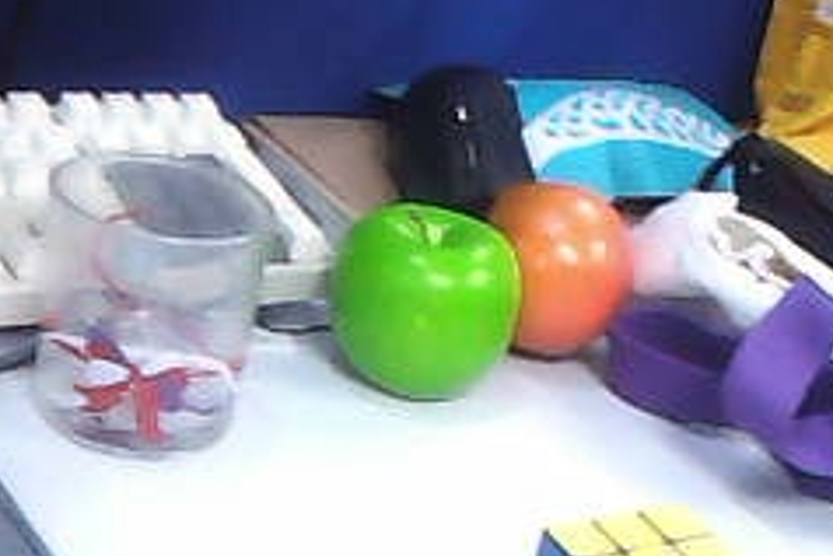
The green apple — how wide is it in reality? Round it.
8 cm

